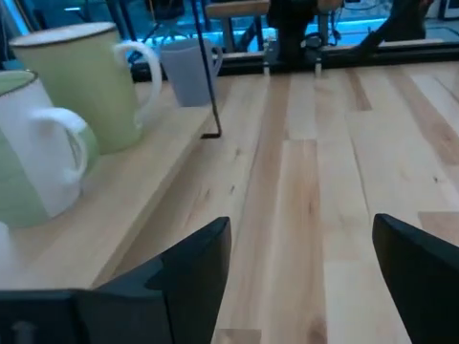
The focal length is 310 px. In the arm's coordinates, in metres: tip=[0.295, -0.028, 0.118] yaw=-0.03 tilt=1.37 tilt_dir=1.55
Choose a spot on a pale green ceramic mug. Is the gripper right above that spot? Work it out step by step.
Pale green ceramic mug: at (30, 142)
Where the gripper would land: below the picture
Offset right in the picture ~ -0.177 m
Offset up in the picture ~ 0.108 m
Picture right, in the arm's axes = (cos(yaw), sin(yaw)) = (cos(-0.03), sin(-0.03)) = (1.000, -0.030)
Picture up, in the arm's axes = (-sin(yaw), cos(yaw)) = (0.030, 1.000)
Move = offset right * picture right + offset up * picture up = -0.177 * (1.000, -0.030) + 0.108 * (0.030, 1.000) = (-0.174, 0.113) m
Goal = tip + move = (0.295, -0.028) + (-0.174, 0.113) = (0.121, 0.085) m
Length of the move = sqrt((-0.174)**2 + 0.113**2) = 0.207 m
Lined up (within 0.02 m)? 0.207 >= 0.02, so no
